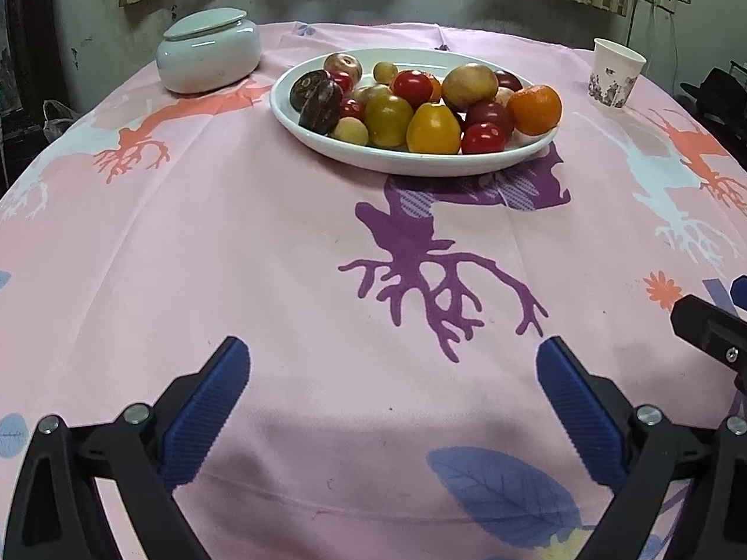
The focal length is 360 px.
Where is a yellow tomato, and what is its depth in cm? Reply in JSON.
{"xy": [433, 130], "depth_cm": 23.1}
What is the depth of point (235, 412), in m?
0.131
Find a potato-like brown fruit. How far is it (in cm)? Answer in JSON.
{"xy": [470, 84], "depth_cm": 24.5}
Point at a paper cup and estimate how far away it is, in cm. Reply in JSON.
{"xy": [616, 73], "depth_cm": 33.9}
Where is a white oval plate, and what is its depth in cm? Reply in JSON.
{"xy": [333, 146], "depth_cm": 21.9}
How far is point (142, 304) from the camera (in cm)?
16.1
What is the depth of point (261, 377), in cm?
14.5
